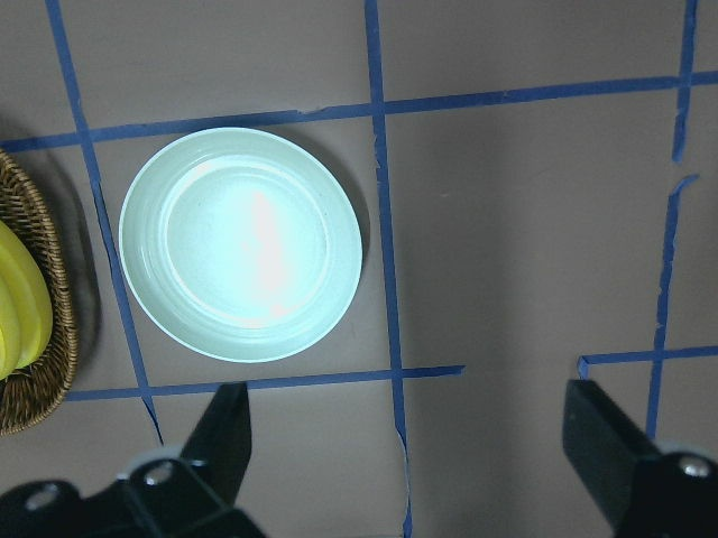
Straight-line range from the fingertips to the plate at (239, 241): 31.4 cm.
